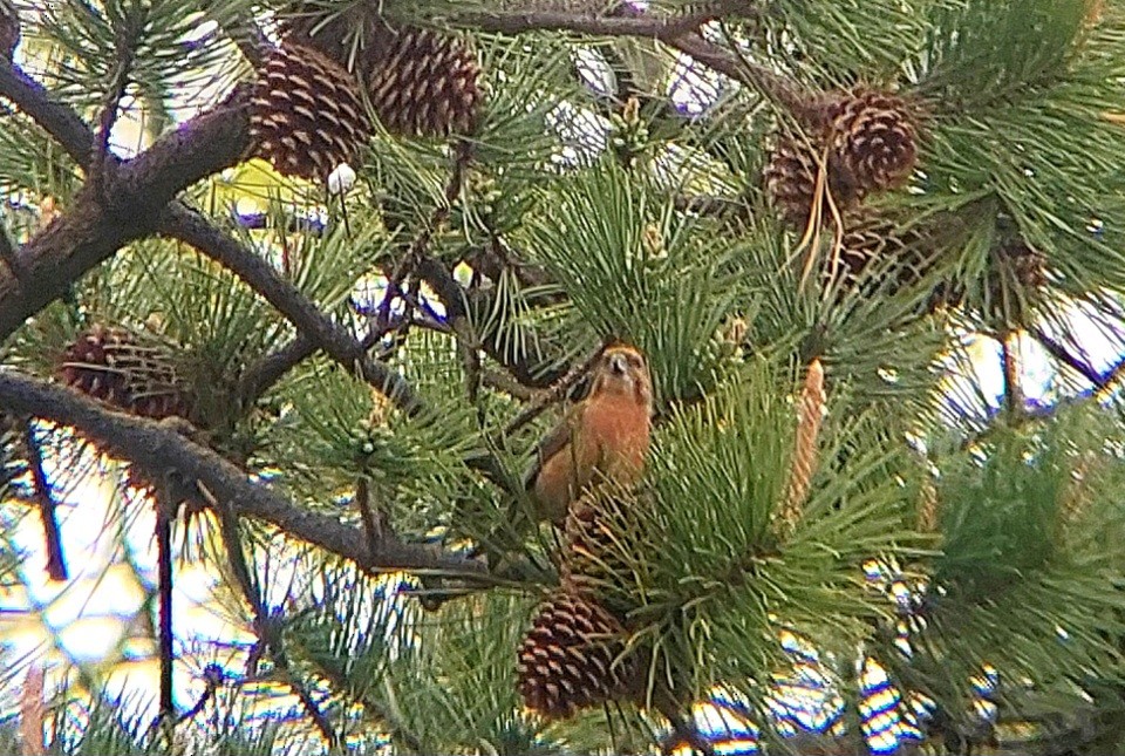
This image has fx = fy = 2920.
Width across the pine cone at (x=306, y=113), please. 0.07 m.
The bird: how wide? 0.06 m.
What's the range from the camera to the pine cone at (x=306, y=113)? 1.85 m.
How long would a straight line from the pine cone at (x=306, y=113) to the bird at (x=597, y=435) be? 0.27 m.
